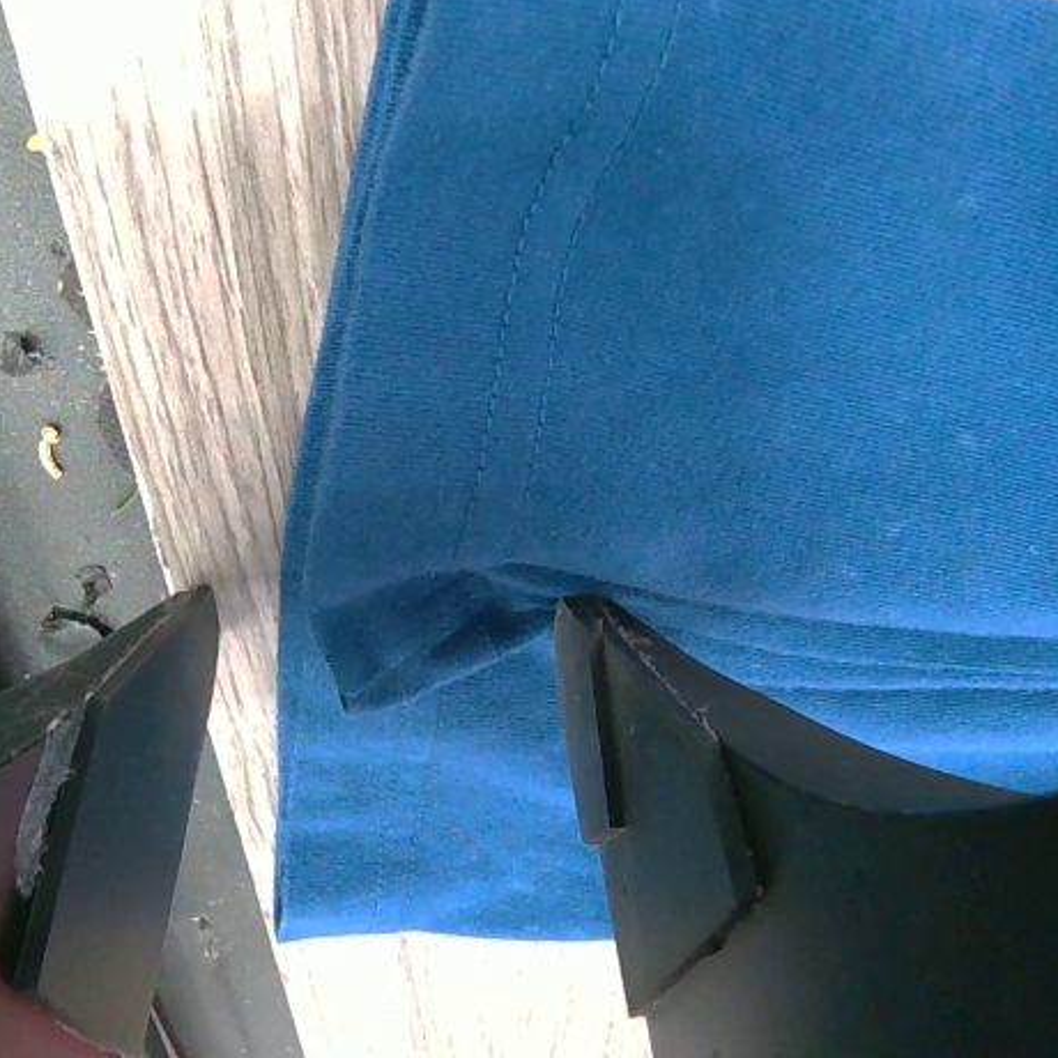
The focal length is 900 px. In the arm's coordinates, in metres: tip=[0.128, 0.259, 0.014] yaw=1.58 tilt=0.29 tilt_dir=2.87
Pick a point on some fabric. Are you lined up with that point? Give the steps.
Fabric: at (730, 332)
Spot straight below the gripper: (386, 613)
Gap right in the image ≈ 0.044 m
Gap up in the image ≈ 0.052 m
Image right, in the arm's axes = (cos(yaw), sin(yaw)) = (cos(1.58), sin(1.58)) = (-0.009, 1.000)
Image up, in the arm's axes = (-sin(yaw), cos(yaw)) = (-1.000, -0.009)
Move = gap right · image right + gap up · image up = 0.044 · (-0.009, 1.000) + 0.052 · (-1.000, -0.009) = (-0.052, 0.044) m
Goal = tip + move = (0.128, 0.259) + (-0.052, 0.044) = (0.076, 0.303) m
Distance to move = √((-0.052)² + 0.044²) = 0.068 m
Lined up (within 0.02 m)? 0.068 ≥ 0.02, so no
